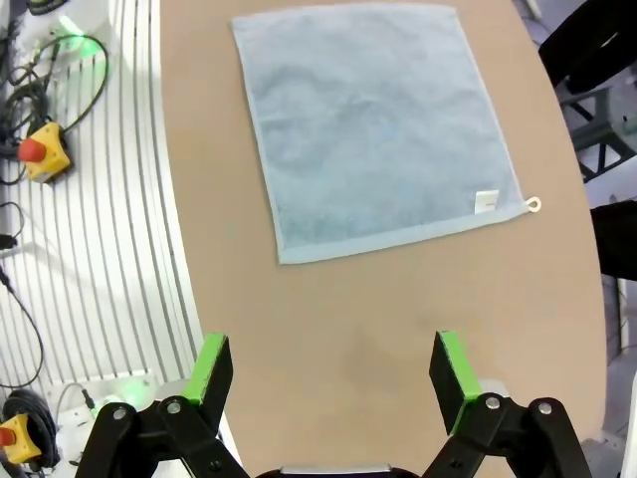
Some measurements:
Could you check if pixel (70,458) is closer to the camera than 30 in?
yep

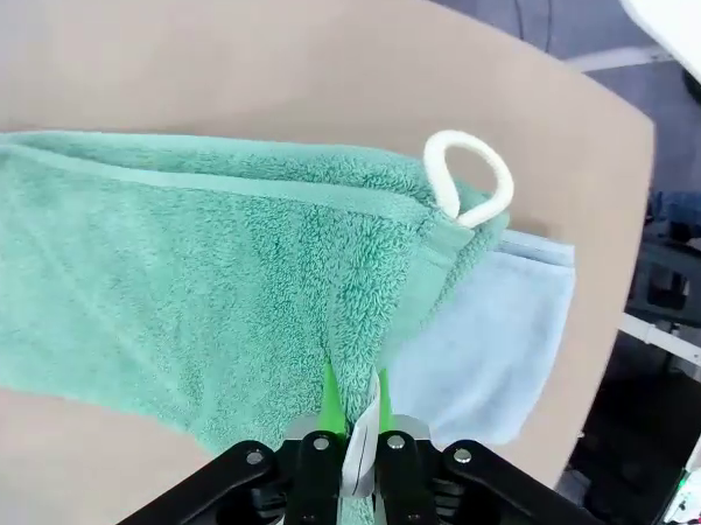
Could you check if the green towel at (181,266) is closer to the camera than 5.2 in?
nope

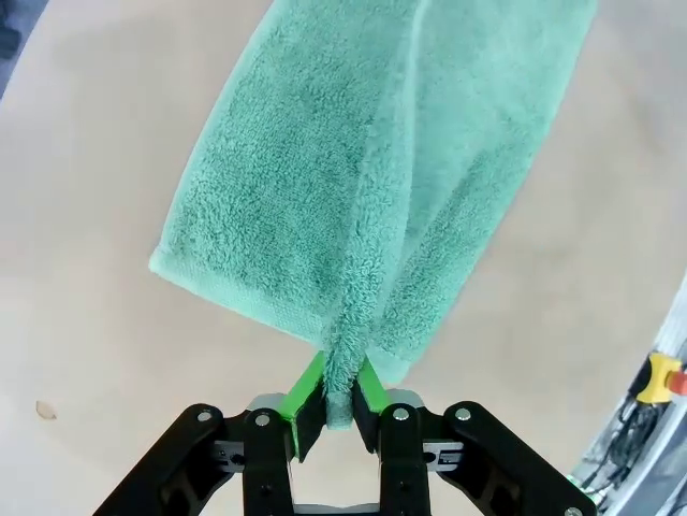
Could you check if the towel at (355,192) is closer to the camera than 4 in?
nope

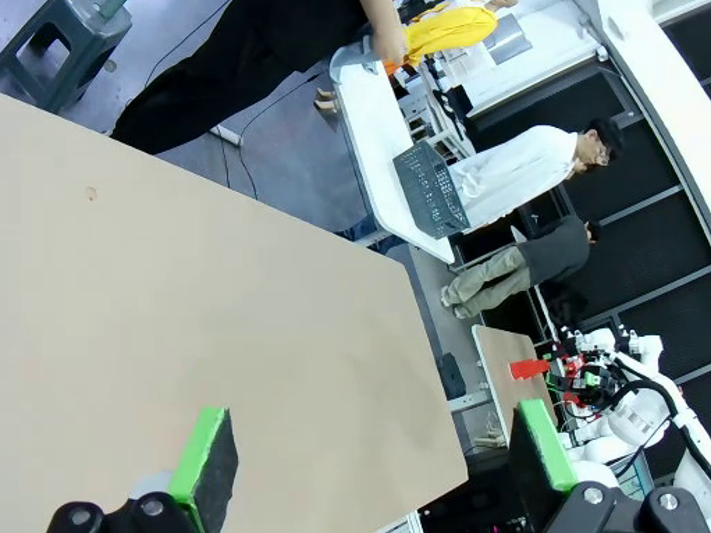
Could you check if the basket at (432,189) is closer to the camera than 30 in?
nope

